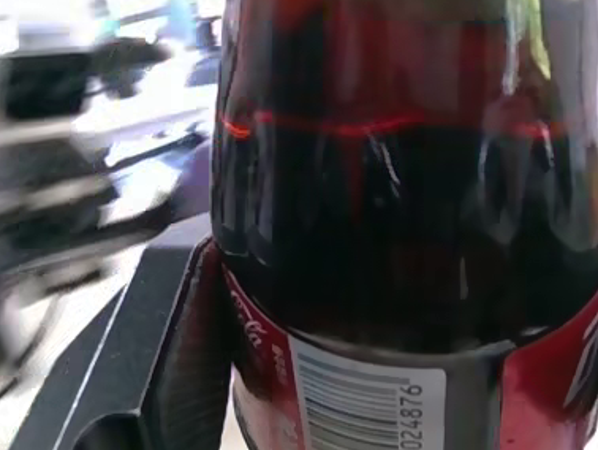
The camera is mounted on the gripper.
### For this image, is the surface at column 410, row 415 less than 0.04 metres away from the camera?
No

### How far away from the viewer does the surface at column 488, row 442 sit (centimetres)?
6.7

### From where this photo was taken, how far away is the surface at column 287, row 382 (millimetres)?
70

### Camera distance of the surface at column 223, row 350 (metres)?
0.077

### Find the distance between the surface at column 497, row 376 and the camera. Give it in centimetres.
6.2

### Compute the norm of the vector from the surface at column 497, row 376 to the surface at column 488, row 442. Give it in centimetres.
1.0

